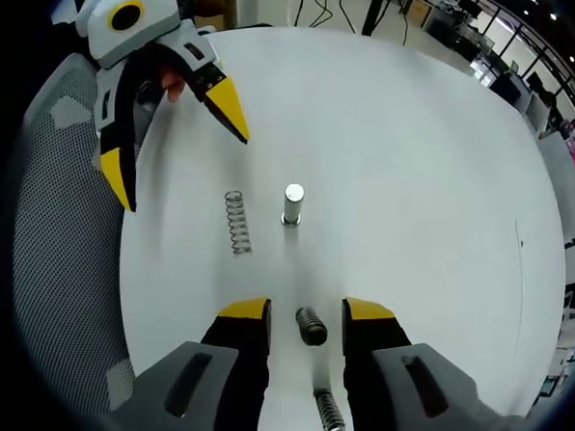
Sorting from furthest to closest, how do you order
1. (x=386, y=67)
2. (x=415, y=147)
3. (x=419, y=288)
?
(x=386, y=67) > (x=415, y=147) > (x=419, y=288)

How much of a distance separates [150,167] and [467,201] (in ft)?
1.29

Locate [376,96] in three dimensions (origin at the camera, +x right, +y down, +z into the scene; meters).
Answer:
(0.124, -0.168, 0.234)

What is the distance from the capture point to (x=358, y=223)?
17.8cm

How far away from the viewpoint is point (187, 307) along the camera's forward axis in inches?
5.95

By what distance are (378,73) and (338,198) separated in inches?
9.95

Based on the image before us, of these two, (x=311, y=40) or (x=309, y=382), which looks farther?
(x=311, y=40)

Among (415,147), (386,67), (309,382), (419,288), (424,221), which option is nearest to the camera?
(309,382)

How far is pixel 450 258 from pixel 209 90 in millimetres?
273

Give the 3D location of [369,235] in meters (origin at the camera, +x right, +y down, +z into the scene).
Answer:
(0.073, 0.018, 0.174)

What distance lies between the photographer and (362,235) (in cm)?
17.4

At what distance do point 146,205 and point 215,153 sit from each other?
93mm

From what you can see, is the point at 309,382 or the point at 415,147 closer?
the point at 309,382

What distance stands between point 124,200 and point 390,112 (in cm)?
30.5

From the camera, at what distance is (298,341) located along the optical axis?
0.478 feet

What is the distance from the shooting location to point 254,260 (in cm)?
16.6

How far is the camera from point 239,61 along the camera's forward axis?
25.3 cm

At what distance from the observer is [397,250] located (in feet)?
0.56

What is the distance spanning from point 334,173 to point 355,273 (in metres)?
0.10

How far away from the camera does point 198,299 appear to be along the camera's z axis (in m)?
0.15

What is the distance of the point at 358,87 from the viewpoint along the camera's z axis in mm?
238

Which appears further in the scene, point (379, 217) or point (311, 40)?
point (311, 40)

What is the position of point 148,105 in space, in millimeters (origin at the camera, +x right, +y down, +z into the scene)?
(-201, -154, 209)
